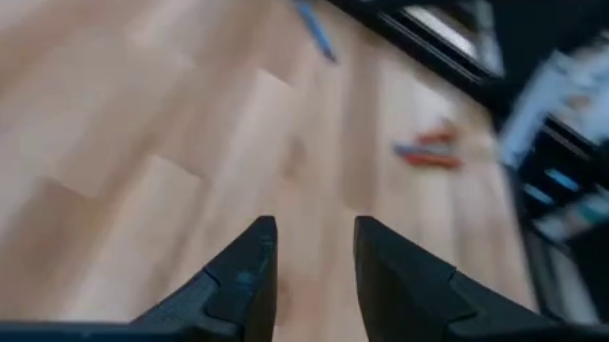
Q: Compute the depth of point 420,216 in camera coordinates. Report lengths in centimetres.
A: 39.3cm
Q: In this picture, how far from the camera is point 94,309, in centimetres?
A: 20.6cm
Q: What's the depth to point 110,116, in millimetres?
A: 272mm
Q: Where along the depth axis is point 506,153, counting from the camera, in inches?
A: 21.7in
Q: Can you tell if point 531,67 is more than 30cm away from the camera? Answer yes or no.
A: yes
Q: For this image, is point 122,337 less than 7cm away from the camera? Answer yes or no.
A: yes
